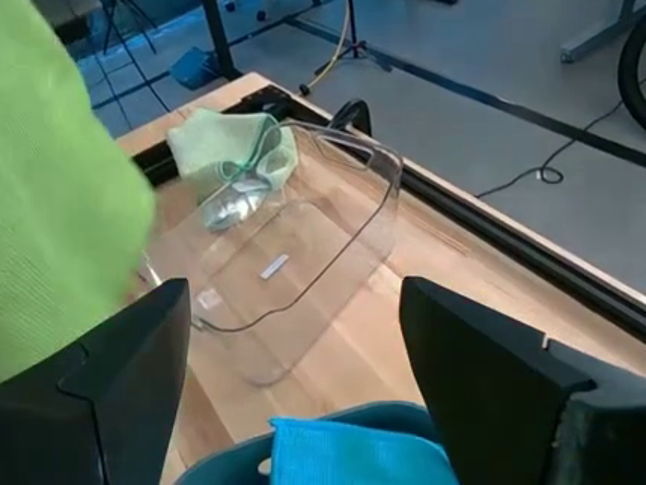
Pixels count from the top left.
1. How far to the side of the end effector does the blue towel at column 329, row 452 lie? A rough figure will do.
It's 3 cm right.
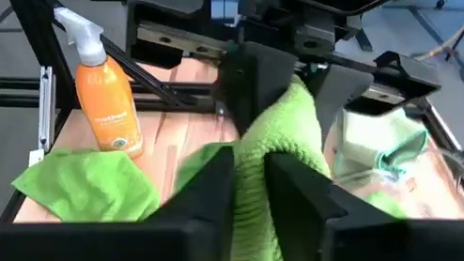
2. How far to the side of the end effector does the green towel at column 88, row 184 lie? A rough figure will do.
It's 22 cm left.
